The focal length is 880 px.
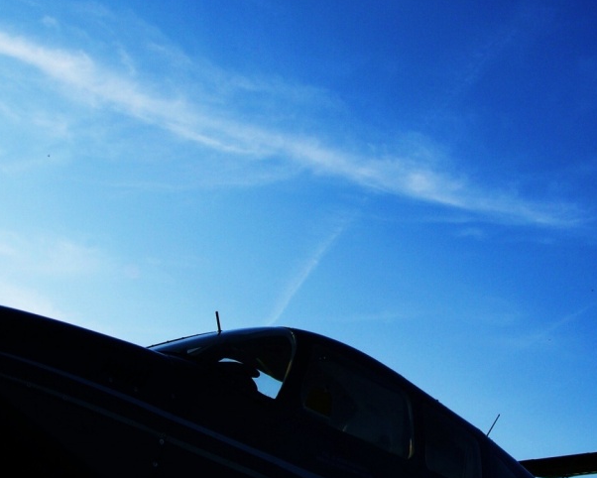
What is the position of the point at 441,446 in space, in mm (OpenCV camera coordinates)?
(1243, 1809, 7477)

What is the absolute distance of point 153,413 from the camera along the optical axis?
574 cm

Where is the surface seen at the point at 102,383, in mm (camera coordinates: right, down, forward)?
(-1240, 928, 5681)

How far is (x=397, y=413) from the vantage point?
7129mm

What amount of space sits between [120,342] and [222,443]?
96cm

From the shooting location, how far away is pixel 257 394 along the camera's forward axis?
6273 millimetres

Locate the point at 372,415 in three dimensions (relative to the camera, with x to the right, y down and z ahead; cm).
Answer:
(59, 141, 695)

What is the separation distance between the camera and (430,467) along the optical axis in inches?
287

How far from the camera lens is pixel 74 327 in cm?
589

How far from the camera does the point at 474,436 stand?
26.2ft

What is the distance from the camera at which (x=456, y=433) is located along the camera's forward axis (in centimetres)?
773

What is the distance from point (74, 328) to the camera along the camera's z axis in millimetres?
5875

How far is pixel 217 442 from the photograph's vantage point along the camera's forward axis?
589 cm
